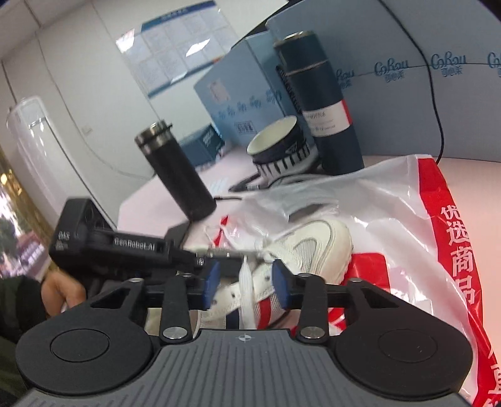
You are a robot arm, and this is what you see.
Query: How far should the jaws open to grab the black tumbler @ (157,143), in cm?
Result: roughly 6.6 centimetres
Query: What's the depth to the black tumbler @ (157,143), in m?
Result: 0.398 metres, roughly.
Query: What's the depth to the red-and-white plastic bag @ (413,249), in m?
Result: Roughly 0.177 metres.
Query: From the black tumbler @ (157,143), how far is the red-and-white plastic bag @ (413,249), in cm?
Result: Roughly 41.9 centimetres.
